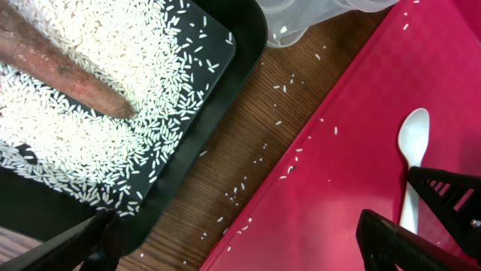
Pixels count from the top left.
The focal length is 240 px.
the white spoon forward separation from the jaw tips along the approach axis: 15 centimetres
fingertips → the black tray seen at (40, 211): 14 centimetres
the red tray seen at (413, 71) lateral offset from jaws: Right: 17 centimetres
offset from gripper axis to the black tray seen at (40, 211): Left: 13 centimetres, down: 4 centimetres
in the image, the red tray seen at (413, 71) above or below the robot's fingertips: Above
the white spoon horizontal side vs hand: Right
